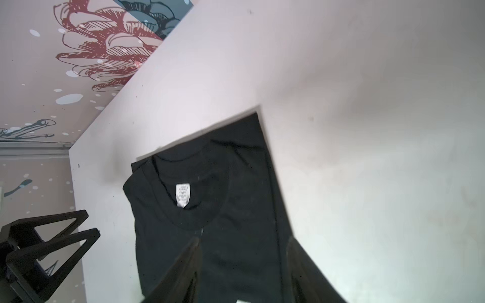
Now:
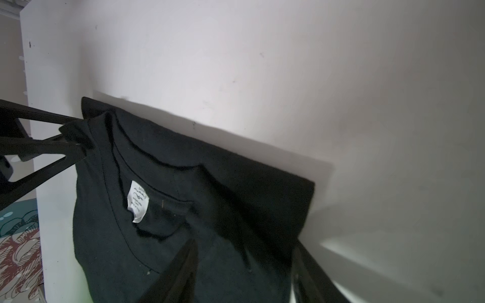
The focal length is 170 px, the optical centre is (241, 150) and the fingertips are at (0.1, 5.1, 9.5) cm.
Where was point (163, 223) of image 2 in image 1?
[201, 189]
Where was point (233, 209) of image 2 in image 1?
[231, 146]
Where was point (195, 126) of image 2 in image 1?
[202, 131]
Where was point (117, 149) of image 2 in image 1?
[162, 174]
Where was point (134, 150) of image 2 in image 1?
[174, 163]
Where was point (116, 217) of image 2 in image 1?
[171, 219]
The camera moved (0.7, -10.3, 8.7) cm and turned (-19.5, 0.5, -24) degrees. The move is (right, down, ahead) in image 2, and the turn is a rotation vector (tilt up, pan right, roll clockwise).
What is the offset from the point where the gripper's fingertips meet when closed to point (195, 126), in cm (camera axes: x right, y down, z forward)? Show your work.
Match in image 1: (202, 131)
Lens distortion: small
Without the rotation = (202, 131) rotated by (19.5, -0.5, 24) degrees = (221, 52)
Disparity in y = 52 - 126 = -74 px
Pixels from centre = 52 - 150 = -98 px
Depth = (focal length * move down - pixels from centre * move ahead) / disparity = (170 * (-10.3) - (-98) * 8.7) / (-74) = (-1751 - (-852.6)) / (-74) = -898.4 / (-74) = 12.1 cm
Right of the camera = (x - centre x) * depth / focal length = (195 - 241) * 12.1 / 170 = -3.3 cm
Down from the camera = (y - centre y) * depth / focal length = (126 - 150) * 12.1 / 170 = -1.7 cm
Offset = (right, down, depth) - fingertips = (-3.3, -1.7, 12.1) - (0.1, 5.1, 9.5) = (-3.4, -6.8, 2.6) cm
Would closing now pinch that exact spot? no
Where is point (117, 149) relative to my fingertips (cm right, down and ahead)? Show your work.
Match in image 1: (162, 174)
Lens distortion: small
Without the rotation = (162, 174) rotated by (19.5, -0.5, 24) degrees = (166, 81)
Disparity in y = 81 - 149 = -68 px
Pixels from centre = 81 - 150 = -69 px
Depth = (focal length * move down - pixels from centre * move ahead) / disparity = (170 * (-10.3) - (-69) * 8.7) / (-68) = (-1751 - (-600.3)) / (-68) = -1150.7 / (-68) = 16.9 cm
Right of the camera = (x - centre x) * depth / focal length = (117 - 241) * 16.9 / 170 = -12.3 cm
Down from the camera = (y - centre y) * depth / focal length = (149 - 150) * 16.9 / 170 = -0.1 cm
Offset = (right, down, depth) - fingertips = (-12.3, -0.1, 16.9) - (0.1, 5.1, 9.5) = (-12.4, -5.2, 7.4) cm
Would closing now pinch that exact spot? no
